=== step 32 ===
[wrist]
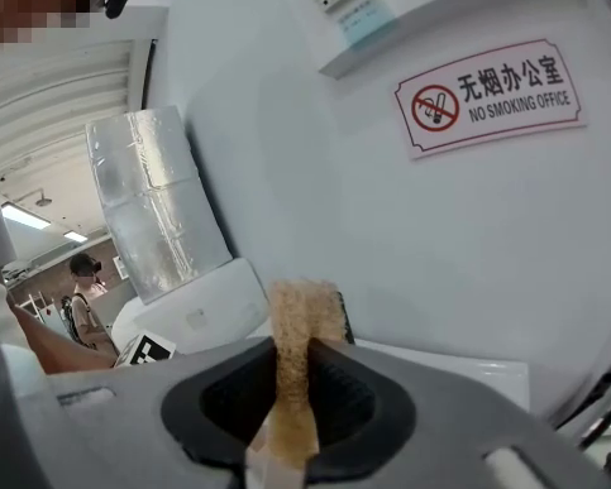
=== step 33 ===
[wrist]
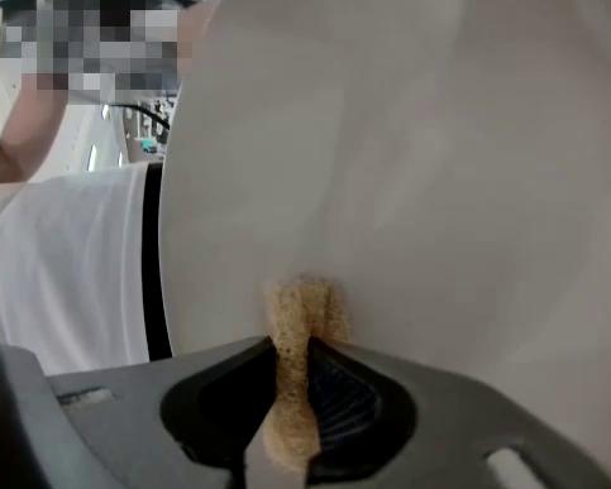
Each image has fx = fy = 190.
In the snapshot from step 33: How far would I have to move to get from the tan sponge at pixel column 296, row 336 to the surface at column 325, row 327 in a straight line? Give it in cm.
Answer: 2.0 cm.
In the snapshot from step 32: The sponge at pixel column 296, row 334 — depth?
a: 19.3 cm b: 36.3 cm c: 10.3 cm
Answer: c
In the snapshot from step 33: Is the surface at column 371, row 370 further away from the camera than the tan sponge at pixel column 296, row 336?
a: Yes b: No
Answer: b
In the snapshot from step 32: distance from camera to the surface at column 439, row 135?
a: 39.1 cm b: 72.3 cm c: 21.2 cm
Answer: c
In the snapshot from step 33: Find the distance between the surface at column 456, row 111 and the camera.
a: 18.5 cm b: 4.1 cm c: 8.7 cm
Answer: c
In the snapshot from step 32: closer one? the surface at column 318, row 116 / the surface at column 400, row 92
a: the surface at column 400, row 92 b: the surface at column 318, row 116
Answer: a
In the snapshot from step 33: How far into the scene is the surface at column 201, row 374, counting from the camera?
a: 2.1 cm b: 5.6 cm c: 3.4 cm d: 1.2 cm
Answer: b
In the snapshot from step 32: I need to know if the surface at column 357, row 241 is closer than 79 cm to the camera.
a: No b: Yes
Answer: b
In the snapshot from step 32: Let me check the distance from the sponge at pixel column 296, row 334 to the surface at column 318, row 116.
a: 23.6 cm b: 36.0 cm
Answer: b
